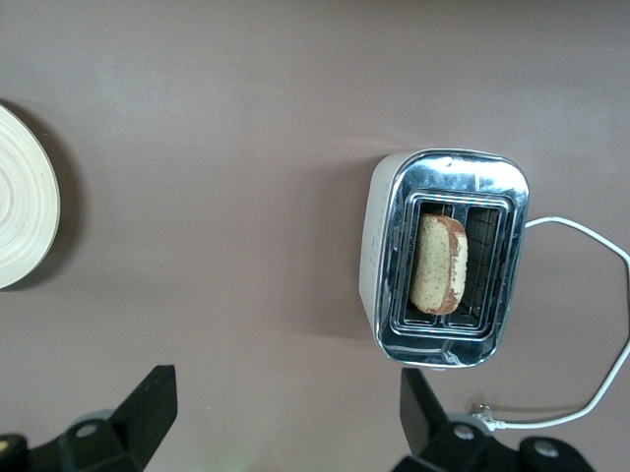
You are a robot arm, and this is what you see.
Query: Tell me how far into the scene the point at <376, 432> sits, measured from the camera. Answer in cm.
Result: Around 66.5 cm.
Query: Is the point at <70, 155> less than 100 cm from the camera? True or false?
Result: true
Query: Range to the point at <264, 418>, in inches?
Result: Maybe 25.9 in.
